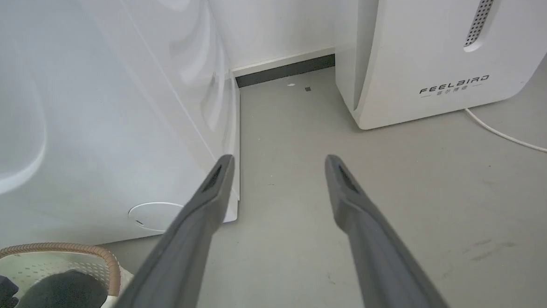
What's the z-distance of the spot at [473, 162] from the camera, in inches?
Looks like 18 inches.
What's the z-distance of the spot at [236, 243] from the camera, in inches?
Looks like 18 inches.
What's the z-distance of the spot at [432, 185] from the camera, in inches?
Looks like 17 inches.
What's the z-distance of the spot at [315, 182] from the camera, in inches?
Looks like 20 inches.
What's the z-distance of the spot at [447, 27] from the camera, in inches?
Looks like 14 inches.
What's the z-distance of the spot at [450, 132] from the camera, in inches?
Looks like 20 inches.
